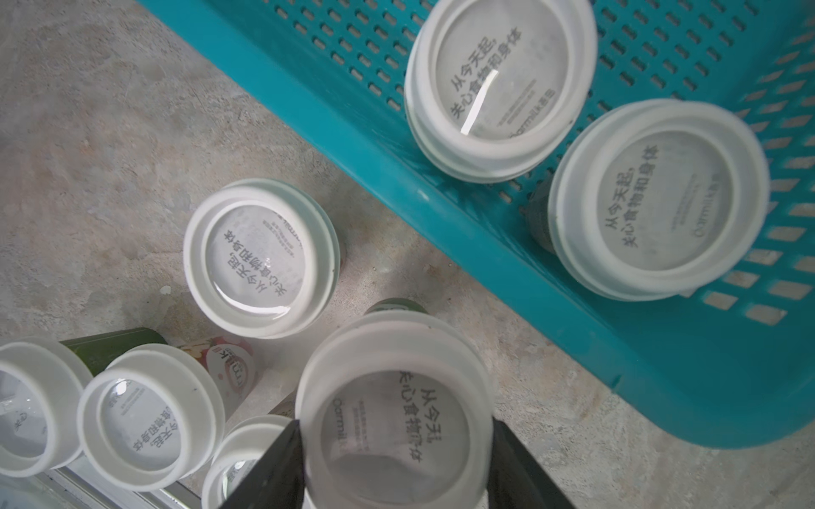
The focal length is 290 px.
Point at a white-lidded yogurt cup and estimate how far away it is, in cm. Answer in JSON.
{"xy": [261, 244], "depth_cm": 13.7}
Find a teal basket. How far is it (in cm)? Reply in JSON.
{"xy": [706, 357], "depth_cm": 10.8}
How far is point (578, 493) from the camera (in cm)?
20.9
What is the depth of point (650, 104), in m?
0.110
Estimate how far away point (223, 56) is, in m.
0.092
